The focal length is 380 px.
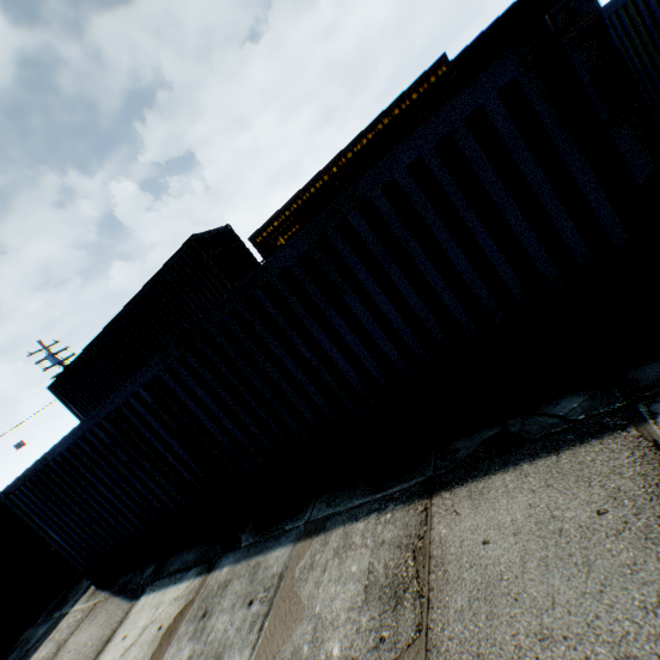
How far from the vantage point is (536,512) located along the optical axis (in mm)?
3047

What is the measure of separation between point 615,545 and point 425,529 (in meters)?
1.60

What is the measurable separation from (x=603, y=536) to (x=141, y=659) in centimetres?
578

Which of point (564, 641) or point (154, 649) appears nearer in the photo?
point (564, 641)

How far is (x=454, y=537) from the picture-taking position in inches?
132

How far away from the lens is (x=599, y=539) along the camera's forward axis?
2.57 m

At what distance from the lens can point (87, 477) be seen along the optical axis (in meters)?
7.10

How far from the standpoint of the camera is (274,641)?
366cm

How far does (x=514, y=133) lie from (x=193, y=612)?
673 cm

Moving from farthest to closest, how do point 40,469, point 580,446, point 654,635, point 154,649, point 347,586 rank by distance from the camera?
point 40,469 → point 154,649 → point 347,586 → point 580,446 → point 654,635

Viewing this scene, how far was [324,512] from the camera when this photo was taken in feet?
16.5

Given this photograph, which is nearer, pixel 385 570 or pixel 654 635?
pixel 654 635

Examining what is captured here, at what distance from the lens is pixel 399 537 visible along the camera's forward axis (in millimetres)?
3766

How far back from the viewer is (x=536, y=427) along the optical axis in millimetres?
3852

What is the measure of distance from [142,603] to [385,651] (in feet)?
17.7

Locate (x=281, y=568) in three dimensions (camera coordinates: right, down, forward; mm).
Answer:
(-597, 2957, 4588)

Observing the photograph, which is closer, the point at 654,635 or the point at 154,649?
the point at 654,635

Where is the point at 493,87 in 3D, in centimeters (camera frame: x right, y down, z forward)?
(135, -199, 327)

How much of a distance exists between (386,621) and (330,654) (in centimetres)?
59

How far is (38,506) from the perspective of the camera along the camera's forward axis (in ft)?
26.3

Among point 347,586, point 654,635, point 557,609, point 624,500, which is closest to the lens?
point 654,635

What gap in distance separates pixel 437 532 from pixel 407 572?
1.47 ft

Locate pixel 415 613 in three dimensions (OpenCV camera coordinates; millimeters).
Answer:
(684, 2275, 2960)
